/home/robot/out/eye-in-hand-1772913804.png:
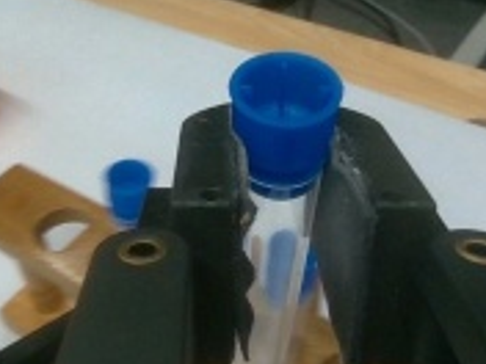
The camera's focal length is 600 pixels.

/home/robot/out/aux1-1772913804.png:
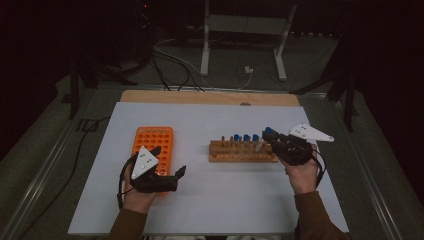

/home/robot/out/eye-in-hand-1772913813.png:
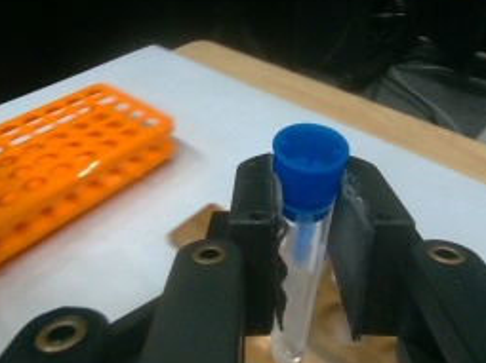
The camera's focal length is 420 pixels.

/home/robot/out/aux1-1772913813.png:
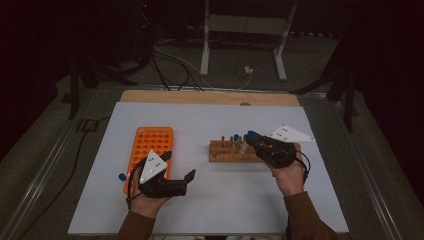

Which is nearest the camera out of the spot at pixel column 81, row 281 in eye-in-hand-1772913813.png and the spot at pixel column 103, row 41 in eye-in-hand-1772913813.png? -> the spot at pixel column 81, row 281 in eye-in-hand-1772913813.png
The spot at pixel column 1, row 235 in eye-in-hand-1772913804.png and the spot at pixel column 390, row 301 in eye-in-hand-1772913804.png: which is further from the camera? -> the spot at pixel column 1, row 235 in eye-in-hand-1772913804.png
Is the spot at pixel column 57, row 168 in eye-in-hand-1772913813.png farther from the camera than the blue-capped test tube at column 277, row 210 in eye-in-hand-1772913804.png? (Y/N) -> Y
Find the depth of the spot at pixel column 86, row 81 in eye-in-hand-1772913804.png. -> about 17.7 inches
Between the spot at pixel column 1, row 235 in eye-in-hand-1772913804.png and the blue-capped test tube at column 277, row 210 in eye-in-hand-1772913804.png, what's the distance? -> about 6.7 inches
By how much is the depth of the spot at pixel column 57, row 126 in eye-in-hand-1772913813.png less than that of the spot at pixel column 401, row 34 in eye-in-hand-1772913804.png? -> 51.0 inches
